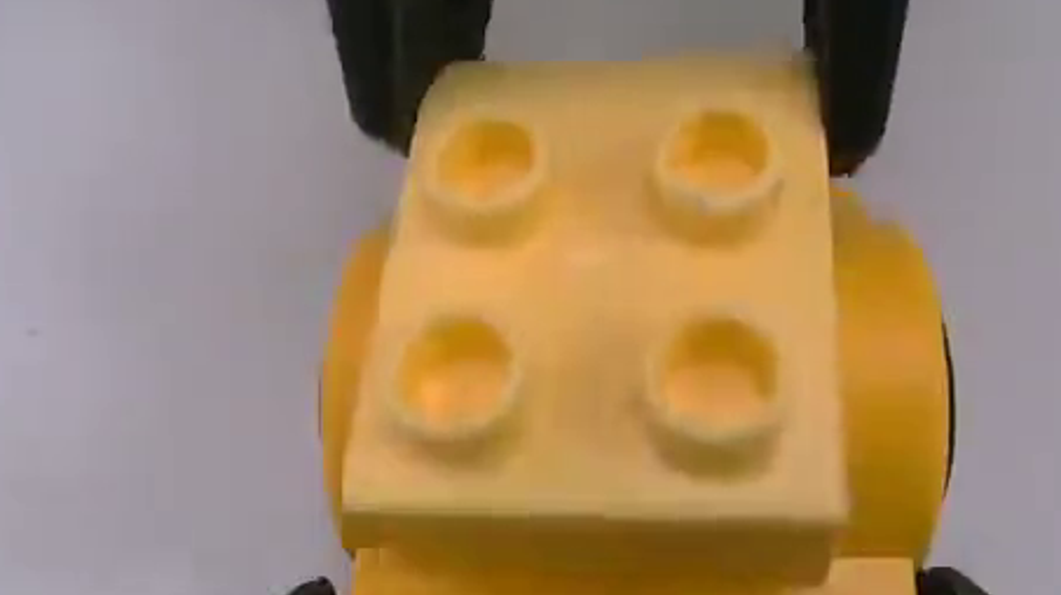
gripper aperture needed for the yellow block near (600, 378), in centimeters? 3.4 cm
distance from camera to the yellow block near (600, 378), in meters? 0.068 m
